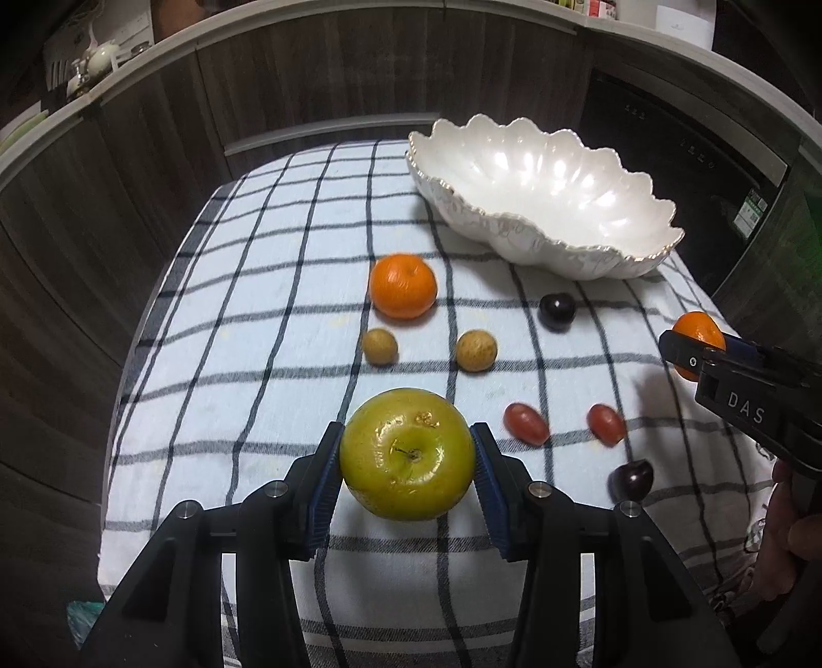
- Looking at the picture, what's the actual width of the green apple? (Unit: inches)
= 1.7
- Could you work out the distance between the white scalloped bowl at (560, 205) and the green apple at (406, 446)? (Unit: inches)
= 13.2
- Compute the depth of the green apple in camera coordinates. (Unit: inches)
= 3.6
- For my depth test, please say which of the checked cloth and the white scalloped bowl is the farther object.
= white scalloped bowl
